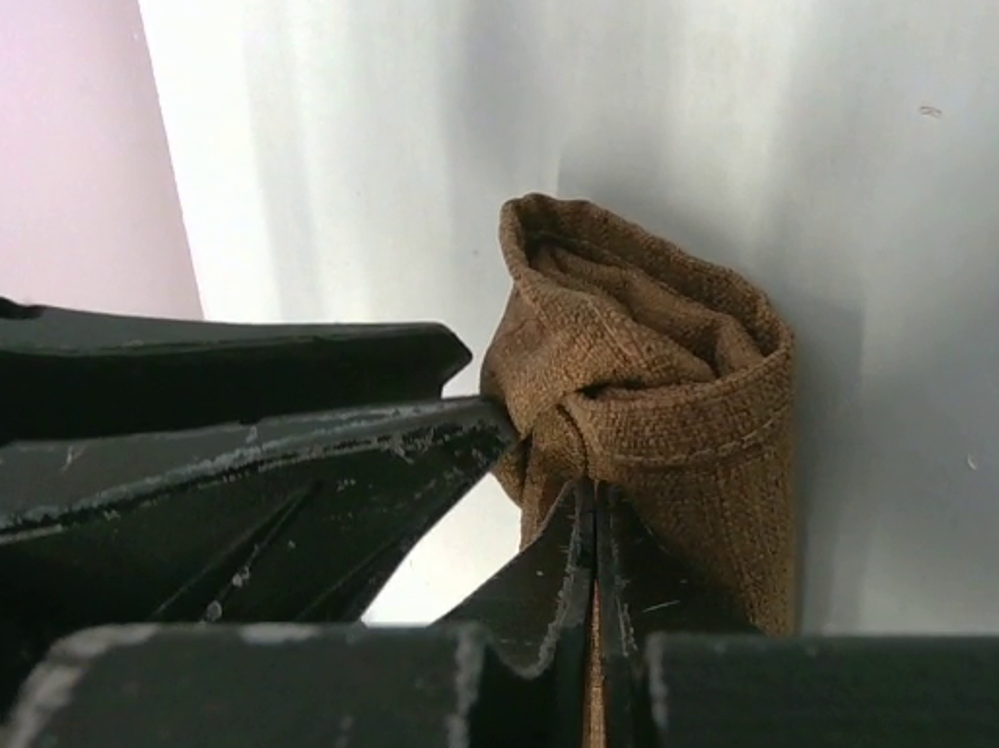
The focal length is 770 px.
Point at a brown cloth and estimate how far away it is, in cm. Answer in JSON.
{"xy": [640, 364], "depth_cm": 12.5}
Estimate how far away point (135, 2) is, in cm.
49.6
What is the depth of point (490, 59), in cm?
18.8
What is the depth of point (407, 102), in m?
0.23
